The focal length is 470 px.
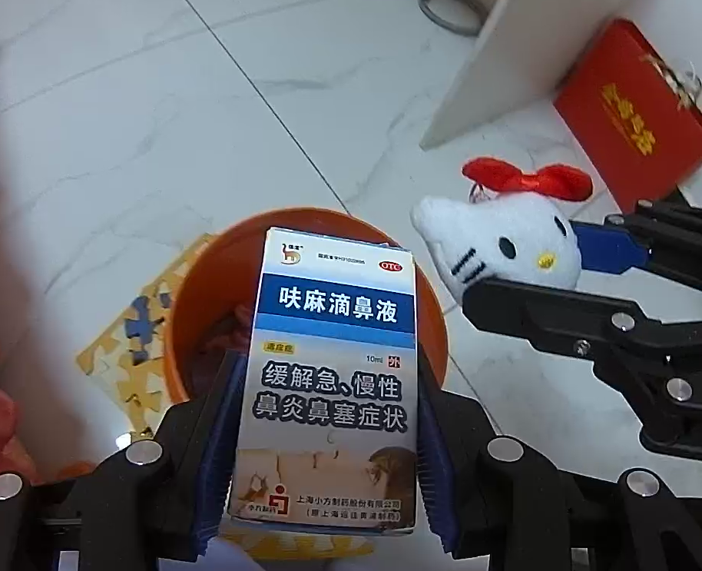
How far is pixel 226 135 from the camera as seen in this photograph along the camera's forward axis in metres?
0.814

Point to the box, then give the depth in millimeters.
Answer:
(334,377), 94 millimeters

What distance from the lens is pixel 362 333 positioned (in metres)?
0.100

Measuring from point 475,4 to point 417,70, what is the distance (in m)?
0.411

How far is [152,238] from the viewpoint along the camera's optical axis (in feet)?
2.326

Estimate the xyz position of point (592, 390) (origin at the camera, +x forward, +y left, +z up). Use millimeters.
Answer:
(787, -451, -199)

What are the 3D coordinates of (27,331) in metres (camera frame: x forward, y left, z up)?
(0.600, 0.493, -0.080)

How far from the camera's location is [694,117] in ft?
2.425

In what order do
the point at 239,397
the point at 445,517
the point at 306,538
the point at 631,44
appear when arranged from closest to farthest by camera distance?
the point at 445,517
the point at 239,397
the point at 306,538
the point at 631,44

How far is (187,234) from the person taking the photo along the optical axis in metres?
0.726

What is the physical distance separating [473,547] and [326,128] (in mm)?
877

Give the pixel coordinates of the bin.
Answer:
(202, 297)

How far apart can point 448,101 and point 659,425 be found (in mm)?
780

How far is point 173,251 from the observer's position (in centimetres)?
70.9

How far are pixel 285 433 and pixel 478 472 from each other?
37 mm

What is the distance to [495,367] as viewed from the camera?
30.02 inches

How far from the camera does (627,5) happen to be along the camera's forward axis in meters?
0.792

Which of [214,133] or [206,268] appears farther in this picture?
[214,133]

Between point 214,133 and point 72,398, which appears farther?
point 214,133
